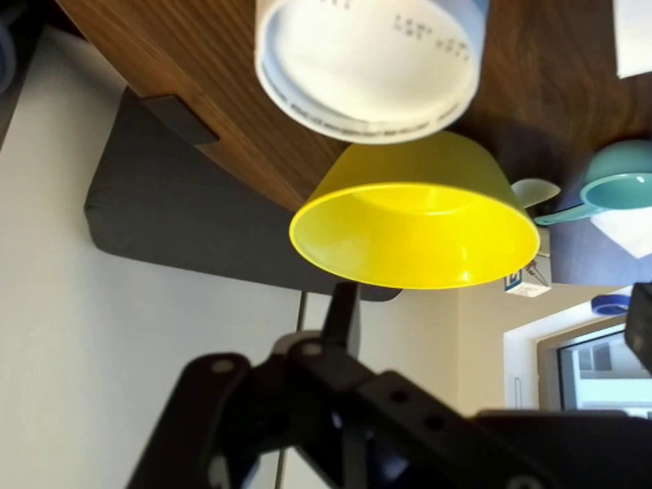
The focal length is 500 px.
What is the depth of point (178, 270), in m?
1.588
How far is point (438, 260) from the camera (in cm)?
43.1
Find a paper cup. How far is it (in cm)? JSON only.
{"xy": [371, 64], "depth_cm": 14.3}
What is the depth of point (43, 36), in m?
1.649
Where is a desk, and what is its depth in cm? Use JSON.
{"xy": [209, 58], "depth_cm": 29.0}
